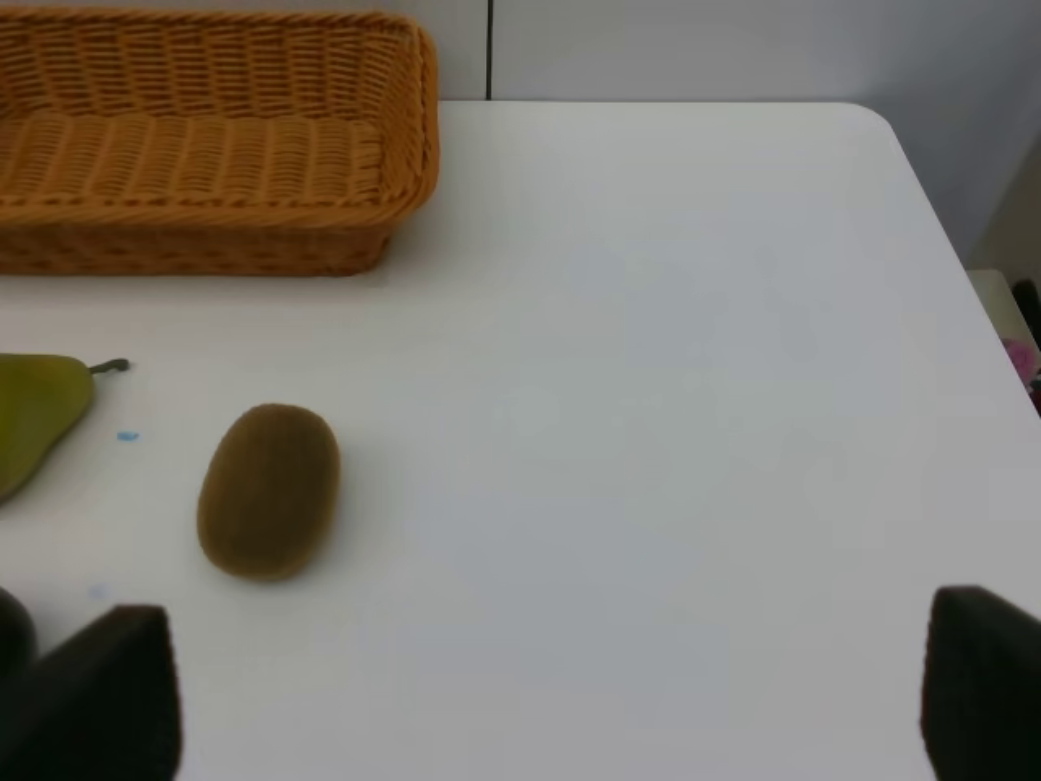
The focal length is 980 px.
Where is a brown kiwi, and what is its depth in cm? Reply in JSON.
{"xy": [272, 479], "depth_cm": 41.7}
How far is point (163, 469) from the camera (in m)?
0.464
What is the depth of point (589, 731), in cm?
38.5
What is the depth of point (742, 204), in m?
0.616
